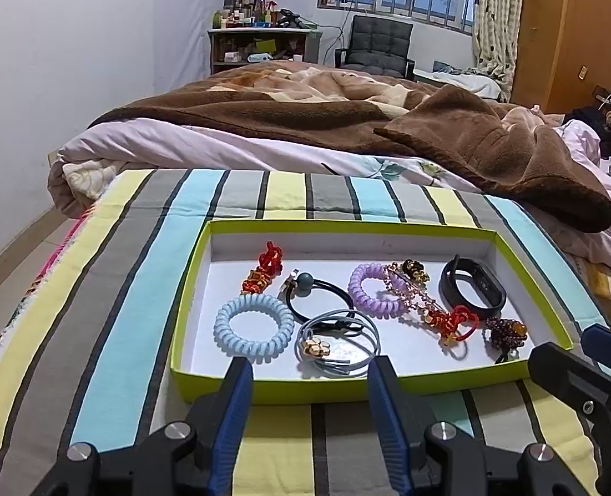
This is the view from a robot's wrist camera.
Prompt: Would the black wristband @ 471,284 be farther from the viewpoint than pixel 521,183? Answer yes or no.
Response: No

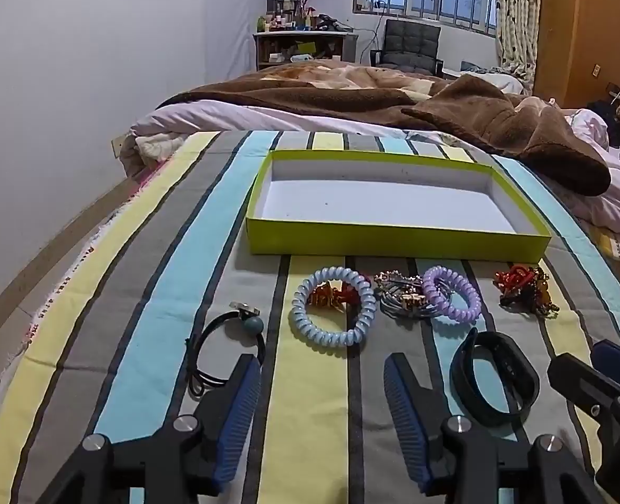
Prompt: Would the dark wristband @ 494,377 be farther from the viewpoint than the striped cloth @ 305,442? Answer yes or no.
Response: Yes

